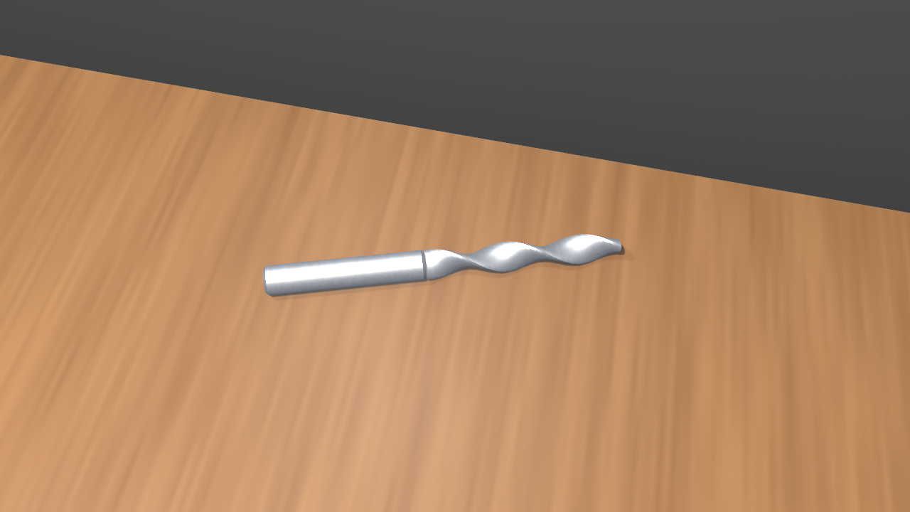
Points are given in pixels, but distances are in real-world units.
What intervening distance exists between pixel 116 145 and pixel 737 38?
0.150 meters

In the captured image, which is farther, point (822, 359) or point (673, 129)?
point (673, 129)

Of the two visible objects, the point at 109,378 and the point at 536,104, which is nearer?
the point at 109,378

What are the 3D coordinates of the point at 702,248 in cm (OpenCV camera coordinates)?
(5.6, -0.2, 22.7)

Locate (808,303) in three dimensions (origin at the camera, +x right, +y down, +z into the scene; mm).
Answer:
(77, 10, 217)

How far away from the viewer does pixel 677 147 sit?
23.4cm

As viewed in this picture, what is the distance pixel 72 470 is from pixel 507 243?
0.101 metres

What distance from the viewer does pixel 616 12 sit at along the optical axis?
208mm

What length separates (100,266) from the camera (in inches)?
8.93

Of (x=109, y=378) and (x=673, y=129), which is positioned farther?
(x=673, y=129)

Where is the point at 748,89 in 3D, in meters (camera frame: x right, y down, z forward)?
(0.063, -0.036, 0.215)

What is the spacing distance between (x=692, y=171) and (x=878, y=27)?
5.7 centimetres

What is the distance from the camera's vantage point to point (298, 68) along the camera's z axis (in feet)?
0.806

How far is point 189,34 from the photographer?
0.806ft

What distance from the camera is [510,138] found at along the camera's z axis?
246mm

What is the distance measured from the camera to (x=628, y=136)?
236 mm

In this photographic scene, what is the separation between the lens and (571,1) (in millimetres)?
209

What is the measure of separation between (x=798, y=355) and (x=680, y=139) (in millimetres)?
56

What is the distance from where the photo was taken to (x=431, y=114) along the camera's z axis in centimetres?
24.6

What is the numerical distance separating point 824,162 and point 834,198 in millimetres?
12

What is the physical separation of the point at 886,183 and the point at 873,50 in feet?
0.128
